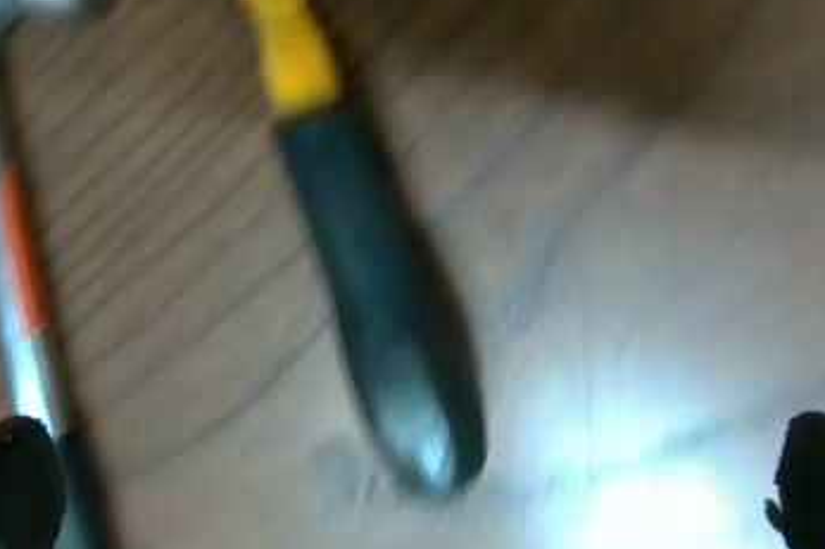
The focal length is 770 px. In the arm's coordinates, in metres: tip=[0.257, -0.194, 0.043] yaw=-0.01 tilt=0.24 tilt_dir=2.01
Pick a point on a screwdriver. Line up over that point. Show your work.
Screwdriver: at (407, 357)
Going straight down, the gripper lands at: (430, 344)
Gap right in the picture ≈ -0.004 m
Gap up in the picture ≈ -0.002 m
Picture right, in the arm's axes = (cos(yaw), sin(yaw)) = (cos(-0.01), sin(-0.01)) = (1.000, -0.010)
Picture up, in the arm's axes = (-sin(yaw), cos(yaw)) = (0.010, 1.000)
Move = gap right · picture right + gap up · picture up = -0.004 · (1.000, -0.010) + (-0.002) · (0.010, 1.000) = (-0.004, -0.002) m
Goal = tip + move = (0.257, -0.194) + (-0.004, -0.002) = (0.253, -0.196) m
Length of the move = √((-0.004)² + (-0.002)²) = 0.004 m
Lined up already (within 0.02 m)? 0.004 < 0.02, so yes
